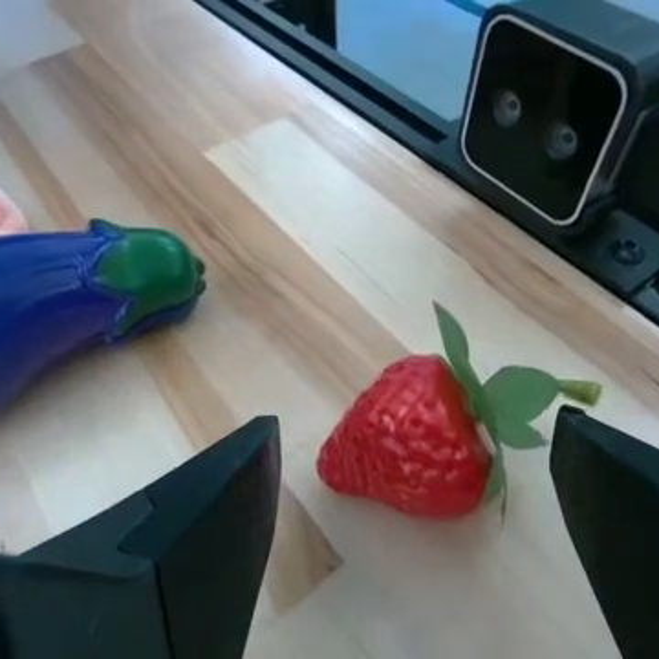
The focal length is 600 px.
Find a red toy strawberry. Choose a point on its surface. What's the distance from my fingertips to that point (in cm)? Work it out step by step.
Where the fingertips would meet: pixel (412, 438), depth ≈ 11.0 cm
Red toy strawberry: pixel (407, 458), depth ≈ 11.5 cm
Ahead = object depth - fingertip depth = 11.5 - 11.0 = 0.5 cm
Right of the fingertips ≈ 0.0 cm
Down from the fingertips ≈ 0.5 cm
Total distance = sqrt(ahead^2 + right^2 + down^2) = sqrt(0.5^2 + 0.0^2 + 0.5^2) = 0.7 cm
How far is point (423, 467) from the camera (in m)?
0.11
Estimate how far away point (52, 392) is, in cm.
14.7
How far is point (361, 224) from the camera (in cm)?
18.3
